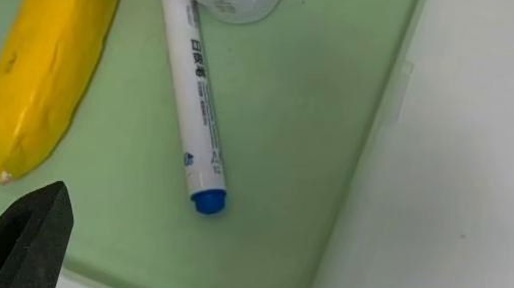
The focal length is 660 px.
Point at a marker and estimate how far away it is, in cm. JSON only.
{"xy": [198, 126], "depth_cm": 28.9}
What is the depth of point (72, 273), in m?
0.307
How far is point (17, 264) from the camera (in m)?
0.097
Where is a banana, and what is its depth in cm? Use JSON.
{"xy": [52, 50], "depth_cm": 29.1}
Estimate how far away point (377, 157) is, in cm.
28.8
